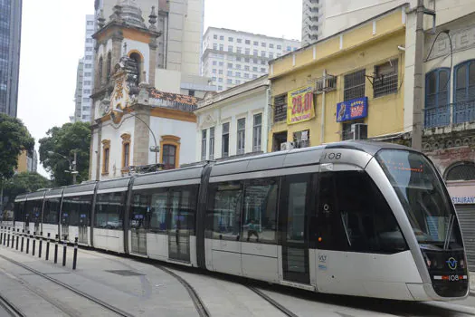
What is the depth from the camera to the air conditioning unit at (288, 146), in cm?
1383.6
